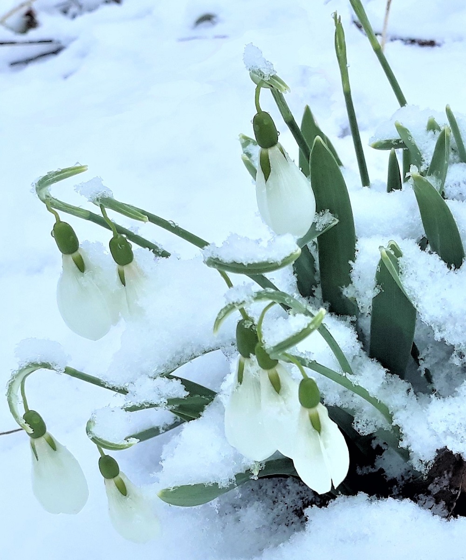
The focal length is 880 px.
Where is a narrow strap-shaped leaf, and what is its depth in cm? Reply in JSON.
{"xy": [338, 235], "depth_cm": 23.5}
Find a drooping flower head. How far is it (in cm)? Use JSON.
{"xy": [281, 184], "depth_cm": 19.3}
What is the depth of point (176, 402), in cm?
22.4
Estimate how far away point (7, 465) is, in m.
0.287
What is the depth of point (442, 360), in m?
0.253
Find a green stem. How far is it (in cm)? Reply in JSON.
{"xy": [348, 99], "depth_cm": 24.8}
